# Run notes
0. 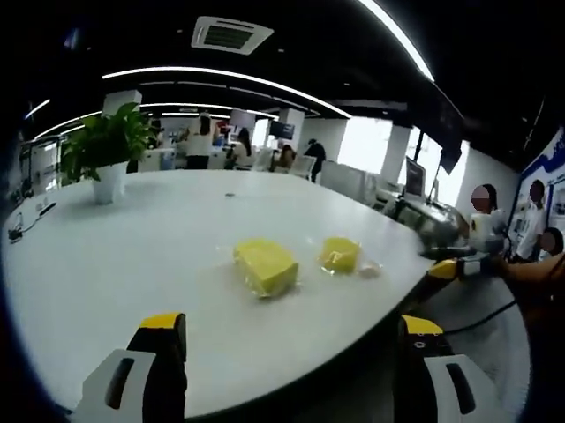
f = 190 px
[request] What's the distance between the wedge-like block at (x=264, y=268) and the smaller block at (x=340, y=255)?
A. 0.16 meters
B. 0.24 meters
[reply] A.
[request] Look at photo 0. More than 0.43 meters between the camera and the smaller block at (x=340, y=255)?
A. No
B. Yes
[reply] A.
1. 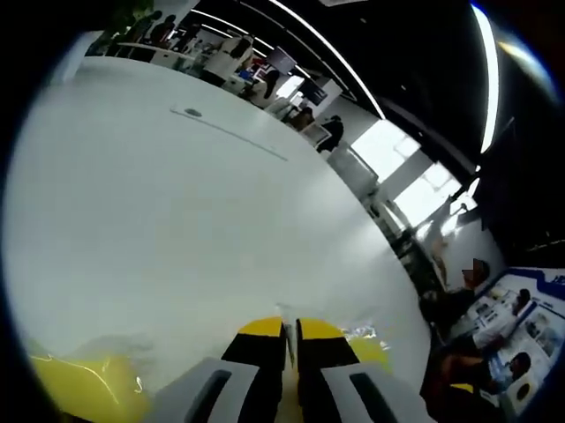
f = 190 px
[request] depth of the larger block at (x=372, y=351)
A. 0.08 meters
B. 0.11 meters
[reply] B.
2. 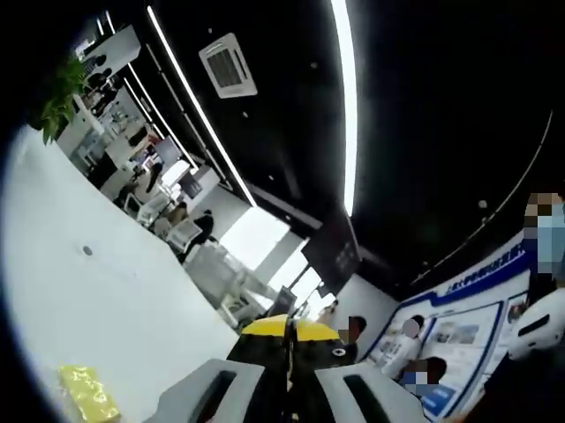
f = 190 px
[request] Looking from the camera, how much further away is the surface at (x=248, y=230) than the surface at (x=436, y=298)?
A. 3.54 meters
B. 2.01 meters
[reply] A.
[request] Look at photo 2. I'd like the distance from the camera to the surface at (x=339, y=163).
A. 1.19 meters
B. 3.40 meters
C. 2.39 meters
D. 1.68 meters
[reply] C.
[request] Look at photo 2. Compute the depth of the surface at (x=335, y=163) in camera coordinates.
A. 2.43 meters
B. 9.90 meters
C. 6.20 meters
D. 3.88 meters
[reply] A.
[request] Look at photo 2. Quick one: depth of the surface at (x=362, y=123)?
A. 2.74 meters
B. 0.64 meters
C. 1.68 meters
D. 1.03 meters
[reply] C.
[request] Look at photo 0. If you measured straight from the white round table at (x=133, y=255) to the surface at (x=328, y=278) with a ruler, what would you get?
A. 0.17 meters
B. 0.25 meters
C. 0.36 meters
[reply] C.
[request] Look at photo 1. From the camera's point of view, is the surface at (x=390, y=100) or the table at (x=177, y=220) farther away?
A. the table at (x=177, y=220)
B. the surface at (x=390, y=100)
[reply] B.
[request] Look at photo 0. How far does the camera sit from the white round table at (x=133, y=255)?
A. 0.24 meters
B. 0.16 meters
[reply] A.
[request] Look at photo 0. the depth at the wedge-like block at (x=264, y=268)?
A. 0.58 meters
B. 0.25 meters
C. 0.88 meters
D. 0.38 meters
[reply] B.
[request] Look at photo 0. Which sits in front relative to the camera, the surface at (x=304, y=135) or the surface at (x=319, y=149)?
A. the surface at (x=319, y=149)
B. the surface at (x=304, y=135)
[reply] A.
